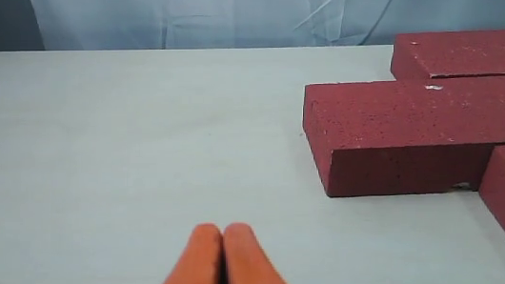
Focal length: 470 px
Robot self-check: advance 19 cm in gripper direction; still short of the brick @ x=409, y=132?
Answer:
yes
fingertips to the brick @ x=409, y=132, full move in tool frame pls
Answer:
Move 0.157 m to the right, 0.063 m down and 0.265 m forward.
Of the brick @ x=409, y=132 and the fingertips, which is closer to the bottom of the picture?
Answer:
The fingertips are nearer the bottom of the picture than the brick @ x=409, y=132.
